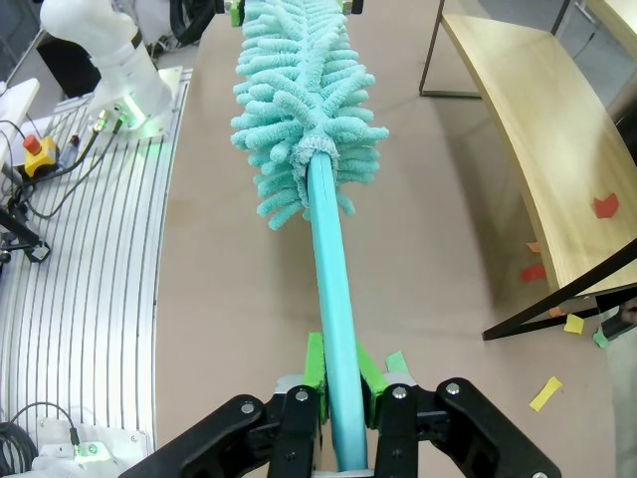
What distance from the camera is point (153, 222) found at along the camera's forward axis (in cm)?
61.7

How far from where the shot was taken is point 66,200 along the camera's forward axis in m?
0.648

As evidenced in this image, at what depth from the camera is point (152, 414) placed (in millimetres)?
485

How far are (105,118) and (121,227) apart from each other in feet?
0.860

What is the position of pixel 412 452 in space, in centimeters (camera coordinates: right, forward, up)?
(2.5, 8.0, -5.3)

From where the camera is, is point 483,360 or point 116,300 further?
point 116,300

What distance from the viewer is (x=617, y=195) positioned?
0.934ft

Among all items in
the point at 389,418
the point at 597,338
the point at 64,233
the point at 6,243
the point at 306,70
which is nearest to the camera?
the point at 389,418

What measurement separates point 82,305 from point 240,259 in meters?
0.365

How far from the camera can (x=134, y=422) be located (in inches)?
18.80

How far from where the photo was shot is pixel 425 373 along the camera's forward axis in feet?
1.243

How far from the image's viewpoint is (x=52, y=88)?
1.778 m

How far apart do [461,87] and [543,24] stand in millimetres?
2619

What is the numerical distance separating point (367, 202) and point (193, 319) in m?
0.266

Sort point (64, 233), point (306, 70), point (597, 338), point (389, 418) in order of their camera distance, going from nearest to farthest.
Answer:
point (389, 418), point (306, 70), point (597, 338), point (64, 233)

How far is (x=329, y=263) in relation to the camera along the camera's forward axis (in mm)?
131

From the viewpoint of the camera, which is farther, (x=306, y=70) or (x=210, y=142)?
(x=210, y=142)

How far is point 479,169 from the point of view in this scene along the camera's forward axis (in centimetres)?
48.8

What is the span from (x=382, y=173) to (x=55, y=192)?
0.705m

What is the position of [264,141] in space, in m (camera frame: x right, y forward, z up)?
(-0.025, 0.164, 0.049)

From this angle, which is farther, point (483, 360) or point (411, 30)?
point (411, 30)

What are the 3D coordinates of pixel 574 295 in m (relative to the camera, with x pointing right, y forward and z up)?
(0.197, 0.224, -0.037)

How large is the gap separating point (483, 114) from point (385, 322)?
392 millimetres
